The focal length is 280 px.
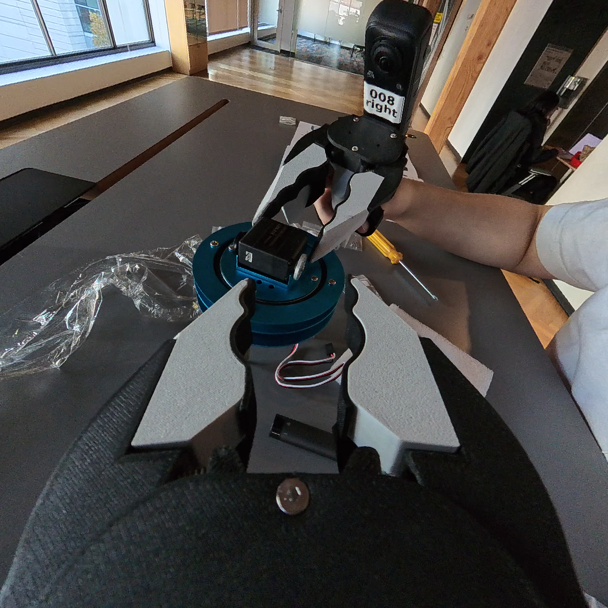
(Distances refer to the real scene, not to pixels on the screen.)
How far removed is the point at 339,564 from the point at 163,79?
6.482 m

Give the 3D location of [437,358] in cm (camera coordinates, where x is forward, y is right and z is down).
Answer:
(8.5, 4.1, 1.7)

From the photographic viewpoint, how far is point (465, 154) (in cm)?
469.3

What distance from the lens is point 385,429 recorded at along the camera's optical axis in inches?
2.56

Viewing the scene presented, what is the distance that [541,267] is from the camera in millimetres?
388

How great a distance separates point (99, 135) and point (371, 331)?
618 millimetres

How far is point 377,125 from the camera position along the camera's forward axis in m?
0.263

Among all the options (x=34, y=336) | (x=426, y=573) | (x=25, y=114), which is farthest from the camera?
(x=25, y=114)

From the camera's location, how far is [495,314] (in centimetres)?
34.8

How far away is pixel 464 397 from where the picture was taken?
0.239ft

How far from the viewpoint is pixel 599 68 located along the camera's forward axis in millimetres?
3737

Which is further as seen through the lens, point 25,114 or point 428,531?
point 25,114

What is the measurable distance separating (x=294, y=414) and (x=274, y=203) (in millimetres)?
173

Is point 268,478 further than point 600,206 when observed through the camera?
No

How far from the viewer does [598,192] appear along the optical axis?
2.273 meters

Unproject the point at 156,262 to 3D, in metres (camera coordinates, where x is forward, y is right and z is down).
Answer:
(0.296, -0.159, -0.044)

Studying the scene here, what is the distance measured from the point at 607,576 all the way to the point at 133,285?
0.418 metres

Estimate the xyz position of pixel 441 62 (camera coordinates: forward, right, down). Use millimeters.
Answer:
(4903, 2437, -4271)

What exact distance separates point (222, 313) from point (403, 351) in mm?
66

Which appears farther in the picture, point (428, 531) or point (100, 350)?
point (100, 350)

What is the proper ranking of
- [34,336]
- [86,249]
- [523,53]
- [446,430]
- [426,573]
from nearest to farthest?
1. [426,573]
2. [446,430]
3. [34,336]
4. [86,249]
5. [523,53]

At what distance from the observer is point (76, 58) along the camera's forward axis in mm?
3587

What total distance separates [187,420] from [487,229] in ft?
1.404
